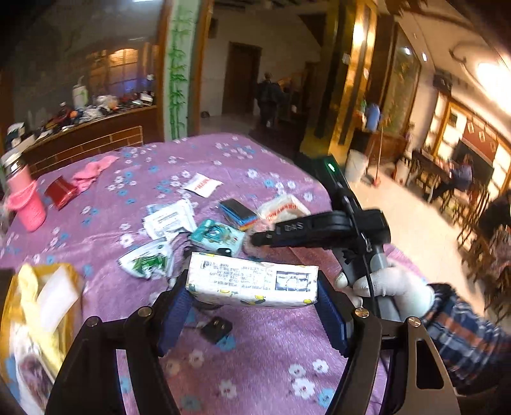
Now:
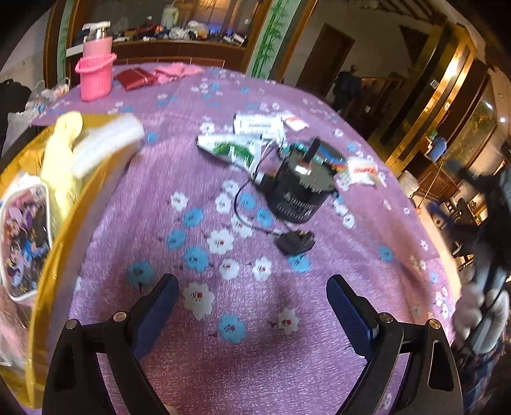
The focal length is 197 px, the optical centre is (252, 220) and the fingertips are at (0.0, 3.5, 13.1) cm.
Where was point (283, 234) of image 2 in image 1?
[205, 325]
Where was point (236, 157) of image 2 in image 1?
[150, 269]
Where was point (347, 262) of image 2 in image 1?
[271, 324]
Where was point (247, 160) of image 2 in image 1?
[162, 265]
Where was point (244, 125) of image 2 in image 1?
[155, 224]
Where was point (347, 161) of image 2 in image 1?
[257, 214]
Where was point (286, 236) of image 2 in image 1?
[206, 328]
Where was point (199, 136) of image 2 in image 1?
[121, 256]
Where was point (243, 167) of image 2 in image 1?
[161, 273]
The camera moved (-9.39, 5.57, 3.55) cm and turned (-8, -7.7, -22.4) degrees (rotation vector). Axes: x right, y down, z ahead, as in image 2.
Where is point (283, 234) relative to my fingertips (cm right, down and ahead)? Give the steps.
Same point in image 1: (205, 325)
Lens distortion: too large to triangulate
Depth ~ 17.7 cm
Right of the camera = (x - centre x) * depth / focal length = (283 - 252) * 17.7 / 197 = 2.8 cm
Down from the camera = (y - centre y) * depth / focal length = (234 - 220) * 17.7 / 197 = 1.3 cm
Offset = (right, down, depth) - fingertips = (2.8, 1.3, 17.7) - (0.0, 3.5, 13.1) = (2.8, -2.2, 4.6) cm
Between the fingers? no
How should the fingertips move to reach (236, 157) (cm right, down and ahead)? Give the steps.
Same point in image 1: (150, 269)
Lens distortion: too large to triangulate
Depth ~ 21.9 cm
Right of the camera ~ -1.8 cm
Down from the camera ~ -7.2 cm
Offset = (right, down, depth) - fingertips = (-1.8, -7.2, 21.9) - (0.0, 3.5, 13.1) = (-1.8, -10.7, 8.8) cm
Between the fingers? no
